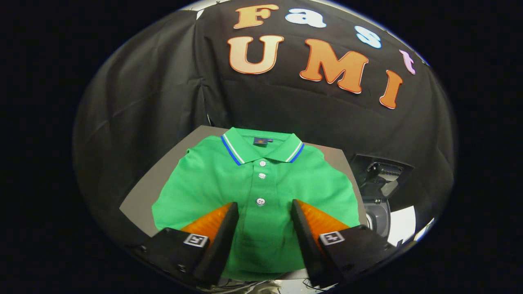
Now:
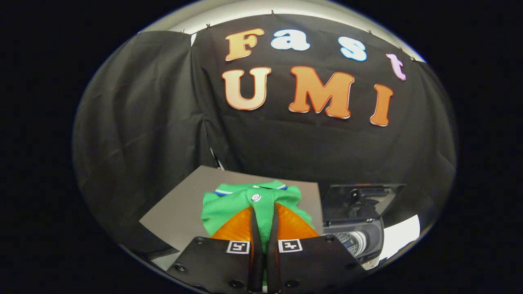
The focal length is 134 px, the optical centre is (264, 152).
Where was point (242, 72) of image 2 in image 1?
[251, 38]
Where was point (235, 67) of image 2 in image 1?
[243, 34]
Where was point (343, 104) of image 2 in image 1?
[355, 80]
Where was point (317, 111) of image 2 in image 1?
[329, 81]
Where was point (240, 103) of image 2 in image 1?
[245, 67]
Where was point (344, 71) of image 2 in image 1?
[359, 52]
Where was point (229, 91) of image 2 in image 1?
[234, 55]
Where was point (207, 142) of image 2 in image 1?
[204, 108]
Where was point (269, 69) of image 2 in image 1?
[281, 38]
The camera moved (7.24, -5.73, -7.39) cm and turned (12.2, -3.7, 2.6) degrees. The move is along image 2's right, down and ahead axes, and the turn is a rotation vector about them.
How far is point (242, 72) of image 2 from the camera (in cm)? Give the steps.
In image 1: (251, 38)
Lens distortion: too large to triangulate
Depth ≈ 73.9 cm
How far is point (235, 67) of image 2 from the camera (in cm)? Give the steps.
In image 1: (243, 34)
Lens distortion: too large to triangulate
Depth ≈ 73.3 cm
